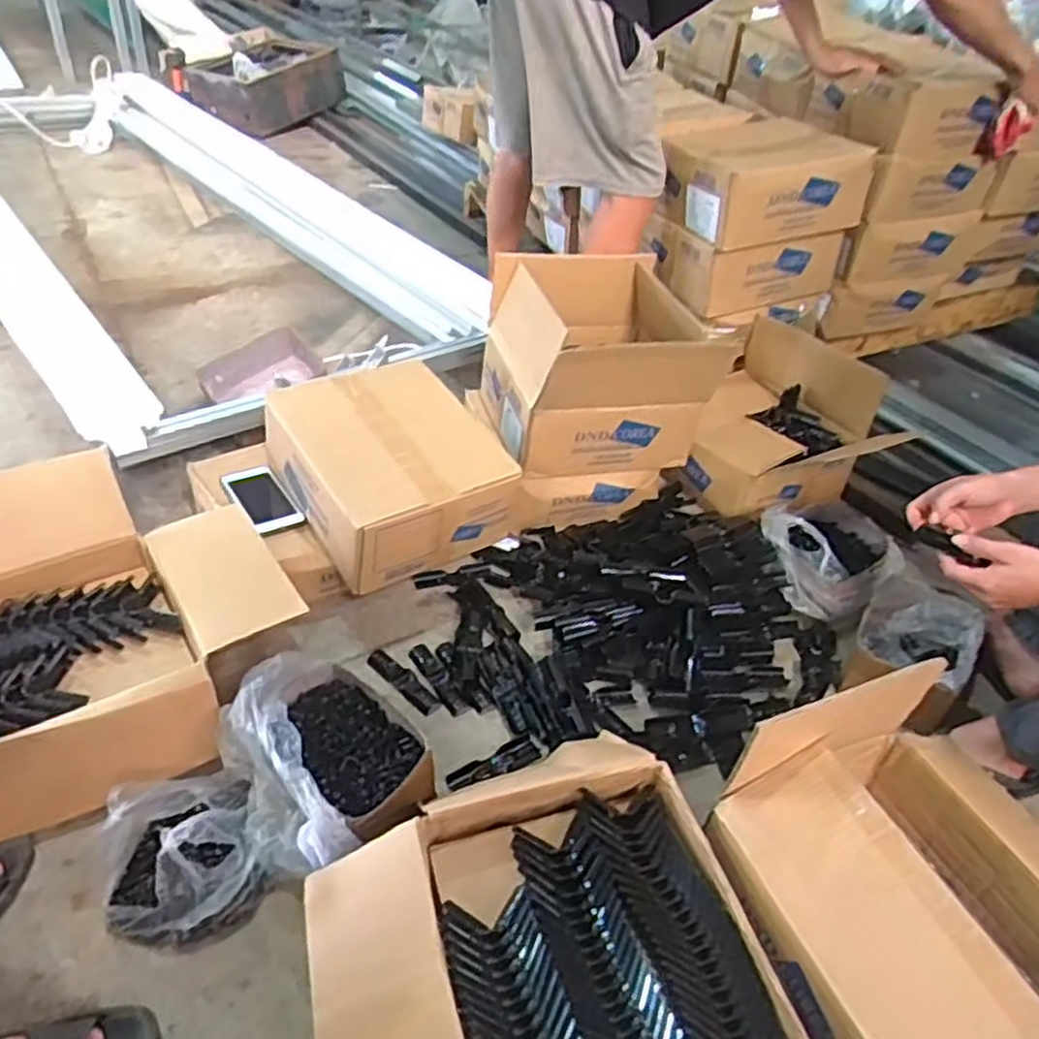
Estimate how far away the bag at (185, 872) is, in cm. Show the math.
Opposite edges: (186, 779), (185, 952)
Physical size ≈ 18.7 cm
Apparent size = sqrt((186 - 185)^2 + (952 - 779)^2) = 173 px
Focal length ≈ 780 px
Distance from the camera = focal length * physical size / apparent size = 780 * 18.7 / 173 = 84.3 cm
